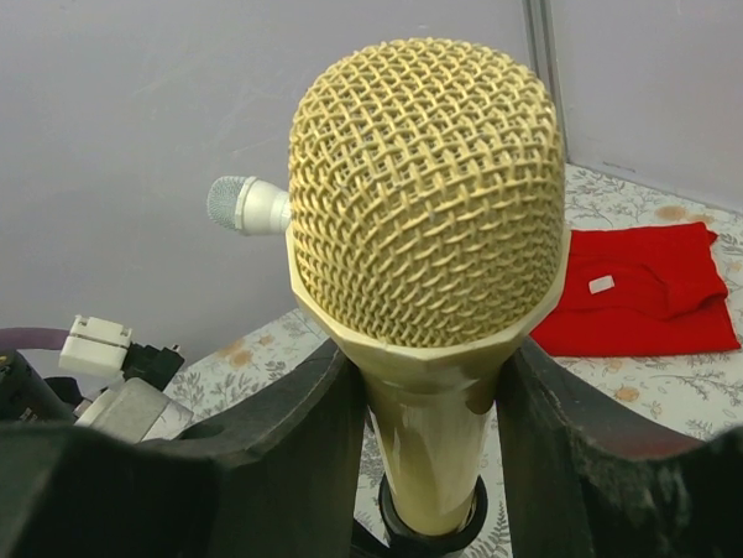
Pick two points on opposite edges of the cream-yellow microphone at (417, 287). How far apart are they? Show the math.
True size ~ 4.7 cm
Opposite edges: (292, 287), (561, 287)
Size in the image = 561 - 292 = 269 px
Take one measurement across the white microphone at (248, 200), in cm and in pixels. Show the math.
True size ~ 4.6 cm
Opposite edges: (248, 177), (248, 235)
Size in the image = 235 - 177 = 58 px
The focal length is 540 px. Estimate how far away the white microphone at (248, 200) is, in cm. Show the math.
Depth = focal length * true size / size in the image = 540 * 4.6 / 58 = 42.8 cm
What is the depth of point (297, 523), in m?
0.071
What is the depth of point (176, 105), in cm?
60.3
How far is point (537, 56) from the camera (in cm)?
83.3
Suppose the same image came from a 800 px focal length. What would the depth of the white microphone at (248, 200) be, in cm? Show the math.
Depth = focal length * true size / size in the image = 800 * 4.6 / 58 = 63.4 cm
